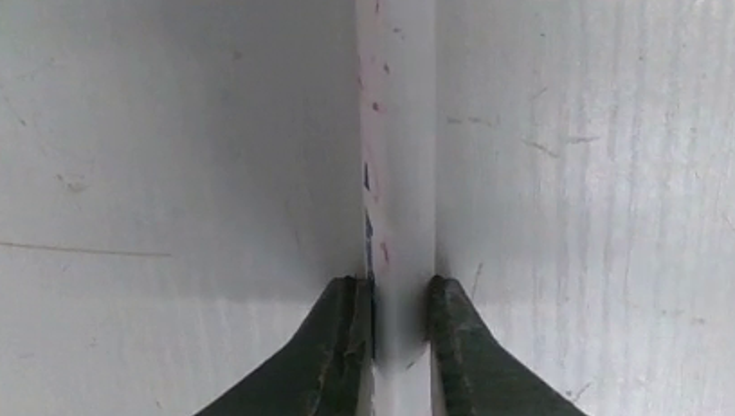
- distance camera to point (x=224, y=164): 142 millimetres
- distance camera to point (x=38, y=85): 138 millimetres
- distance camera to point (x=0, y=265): 157 millimetres
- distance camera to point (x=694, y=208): 137 millimetres
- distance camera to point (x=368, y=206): 141 millimetres
